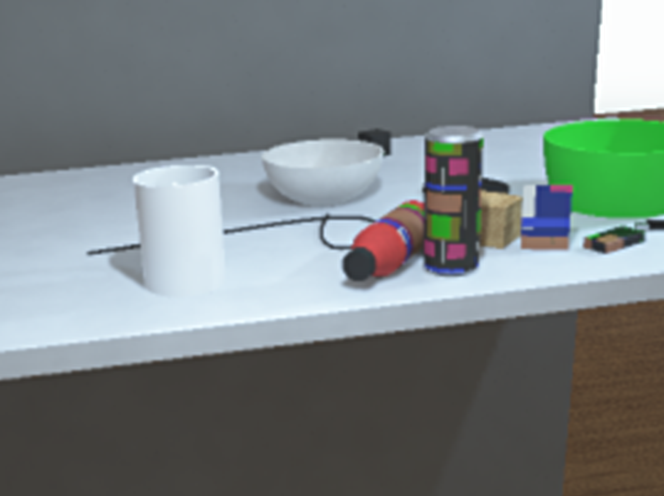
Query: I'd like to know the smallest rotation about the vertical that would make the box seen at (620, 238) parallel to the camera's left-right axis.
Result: 36°
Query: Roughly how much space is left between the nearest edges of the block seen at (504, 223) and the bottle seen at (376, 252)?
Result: 0.031 m
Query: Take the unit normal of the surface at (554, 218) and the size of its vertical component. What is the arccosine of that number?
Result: 72°
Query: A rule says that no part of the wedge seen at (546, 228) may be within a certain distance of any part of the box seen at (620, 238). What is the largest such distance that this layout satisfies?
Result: 0.014 m
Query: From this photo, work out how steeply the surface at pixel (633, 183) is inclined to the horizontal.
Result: 80°
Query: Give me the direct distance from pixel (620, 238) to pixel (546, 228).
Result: 0.071 m
